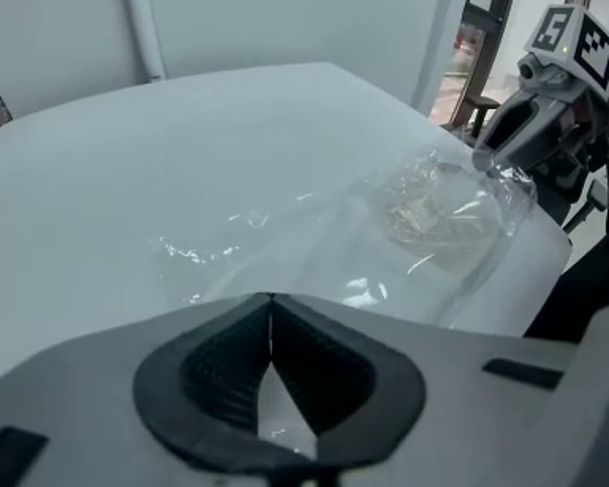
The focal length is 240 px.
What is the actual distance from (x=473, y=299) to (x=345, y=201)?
0.432 ft

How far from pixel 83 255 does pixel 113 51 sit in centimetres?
49.4

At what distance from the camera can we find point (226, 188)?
0.209 meters

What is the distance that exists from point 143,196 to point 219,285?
12.1cm

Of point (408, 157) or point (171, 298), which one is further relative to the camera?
point (408, 157)

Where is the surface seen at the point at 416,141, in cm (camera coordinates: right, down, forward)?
(15.8, -13.2, 29.7)

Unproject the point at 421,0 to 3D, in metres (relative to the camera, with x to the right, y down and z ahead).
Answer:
(0.410, -0.719, 0.477)

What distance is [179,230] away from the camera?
0.178 meters

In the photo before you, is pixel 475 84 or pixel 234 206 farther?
pixel 475 84

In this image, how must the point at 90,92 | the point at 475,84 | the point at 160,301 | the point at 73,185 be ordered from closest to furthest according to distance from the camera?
1. the point at 160,301
2. the point at 73,185
3. the point at 90,92
4. the point at 475,84

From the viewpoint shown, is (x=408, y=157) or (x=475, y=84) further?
(x=475, y=84)

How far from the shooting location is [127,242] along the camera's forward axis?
16.4 cm

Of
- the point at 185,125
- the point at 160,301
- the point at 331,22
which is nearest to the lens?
the point at 160,301

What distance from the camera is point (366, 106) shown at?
34.7cm

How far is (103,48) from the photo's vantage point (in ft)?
0.928

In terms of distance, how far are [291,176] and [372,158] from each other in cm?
10.2

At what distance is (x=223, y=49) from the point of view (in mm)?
415

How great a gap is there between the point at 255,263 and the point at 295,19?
23.79 inches

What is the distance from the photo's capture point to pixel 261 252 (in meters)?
0.176

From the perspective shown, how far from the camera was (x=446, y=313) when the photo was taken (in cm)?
16.5

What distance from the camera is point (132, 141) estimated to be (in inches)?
9.32

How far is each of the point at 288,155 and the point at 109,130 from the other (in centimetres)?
26.8

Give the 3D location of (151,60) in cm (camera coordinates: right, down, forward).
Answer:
(-32.6, -37.9, 34.5)
